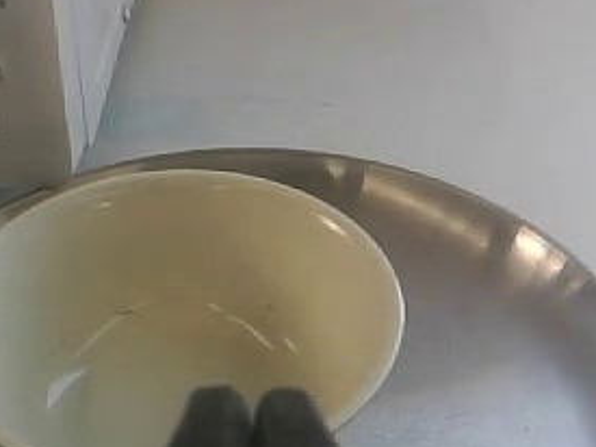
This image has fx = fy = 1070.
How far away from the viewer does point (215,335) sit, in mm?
~356 millimetres.
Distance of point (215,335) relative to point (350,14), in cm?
~30.4 centimetres.
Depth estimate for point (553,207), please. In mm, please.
~458 millimetres.
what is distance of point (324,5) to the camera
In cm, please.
~61.6 centimetres.
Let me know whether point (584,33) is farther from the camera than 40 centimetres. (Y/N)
Y.
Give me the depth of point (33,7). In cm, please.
~37.1 centimetres.
